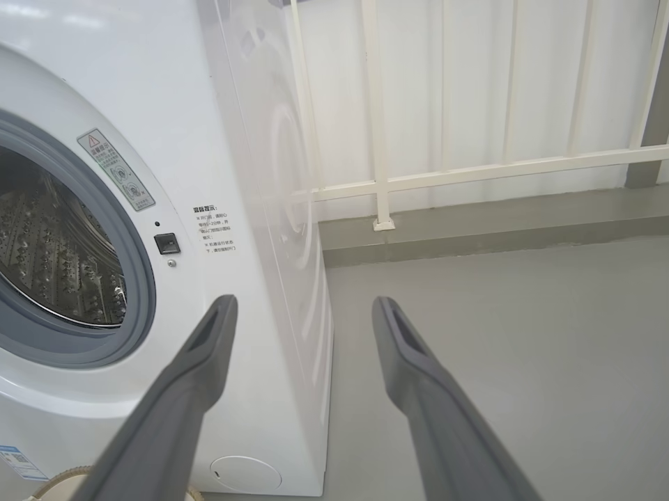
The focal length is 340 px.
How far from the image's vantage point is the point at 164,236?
1.102 feet

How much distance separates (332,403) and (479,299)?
20.19 inches

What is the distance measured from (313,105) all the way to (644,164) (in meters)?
1.187

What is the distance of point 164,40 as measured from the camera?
24.9 centimetres

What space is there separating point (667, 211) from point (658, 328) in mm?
530

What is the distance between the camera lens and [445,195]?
1.404 metres

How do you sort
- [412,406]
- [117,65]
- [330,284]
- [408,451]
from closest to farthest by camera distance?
[412,406] < [117,65] < [408,451] < [330,284]

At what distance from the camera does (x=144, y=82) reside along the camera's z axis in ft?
0.854

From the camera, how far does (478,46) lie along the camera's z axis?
3.711 feet

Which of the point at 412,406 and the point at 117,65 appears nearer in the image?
the point at 412,406

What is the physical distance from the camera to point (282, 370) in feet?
1.267

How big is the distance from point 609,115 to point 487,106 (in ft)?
1.220

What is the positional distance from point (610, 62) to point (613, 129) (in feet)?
0.657

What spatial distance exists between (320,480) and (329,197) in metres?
0.970

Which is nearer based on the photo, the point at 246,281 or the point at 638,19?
the point at 246,281

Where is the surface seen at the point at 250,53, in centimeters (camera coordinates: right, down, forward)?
(-8.4, -19.6, 34.4)

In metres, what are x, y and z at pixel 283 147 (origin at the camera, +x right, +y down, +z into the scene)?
(-0.072, -0.144, 0.485)

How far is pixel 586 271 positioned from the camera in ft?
3.361

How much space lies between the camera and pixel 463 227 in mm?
1233

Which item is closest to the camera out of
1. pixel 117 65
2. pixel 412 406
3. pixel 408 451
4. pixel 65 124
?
pixel 412 406

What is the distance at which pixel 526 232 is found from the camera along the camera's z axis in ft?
3.780

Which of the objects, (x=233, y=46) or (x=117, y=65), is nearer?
(x=117, y=65)

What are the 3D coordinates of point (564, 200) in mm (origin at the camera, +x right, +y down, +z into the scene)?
(808, -173, 1306)
